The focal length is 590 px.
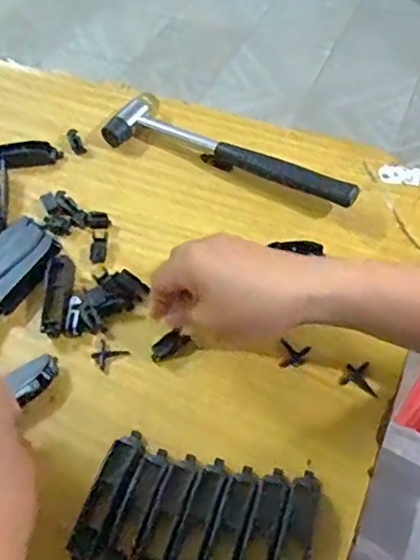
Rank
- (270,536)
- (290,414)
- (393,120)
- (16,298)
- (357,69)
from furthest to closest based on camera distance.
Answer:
1. (357,69)
2. (393,120)
3. (16,298)
4. (290,414)
5. (270,536)

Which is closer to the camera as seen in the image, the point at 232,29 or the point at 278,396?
the point at 278,396

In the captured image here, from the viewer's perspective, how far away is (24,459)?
0.336 m

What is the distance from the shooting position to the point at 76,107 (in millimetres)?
596

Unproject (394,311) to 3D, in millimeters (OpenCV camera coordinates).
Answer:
(106, 18, 333)

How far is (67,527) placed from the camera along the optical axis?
358 mm

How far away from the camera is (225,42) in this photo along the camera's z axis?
6.468 feet

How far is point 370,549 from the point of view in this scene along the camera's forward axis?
0.556 meters

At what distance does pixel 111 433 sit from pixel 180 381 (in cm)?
5.5

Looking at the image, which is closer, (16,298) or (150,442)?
(150,442)

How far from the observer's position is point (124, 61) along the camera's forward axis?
6.365ft

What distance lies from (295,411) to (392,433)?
6.01 inches

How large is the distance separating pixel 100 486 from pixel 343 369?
6.71 inches

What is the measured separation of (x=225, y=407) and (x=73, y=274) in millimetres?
165

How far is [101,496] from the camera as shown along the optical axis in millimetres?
360

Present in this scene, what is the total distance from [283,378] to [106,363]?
0.124 metres

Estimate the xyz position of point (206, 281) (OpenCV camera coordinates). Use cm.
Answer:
(-0.2, 0.1, 35.4)

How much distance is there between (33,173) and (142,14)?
179.4 centimetres

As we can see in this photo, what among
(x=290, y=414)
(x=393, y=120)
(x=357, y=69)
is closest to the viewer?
(x=290, y=414)

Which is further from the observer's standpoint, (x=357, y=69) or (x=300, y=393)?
(x=357, y=69)

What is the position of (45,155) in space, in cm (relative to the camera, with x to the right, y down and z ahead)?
(-15.3, -11.6, 54.7)

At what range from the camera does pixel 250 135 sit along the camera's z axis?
0.546 metres

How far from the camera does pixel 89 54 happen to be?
2.026 meters
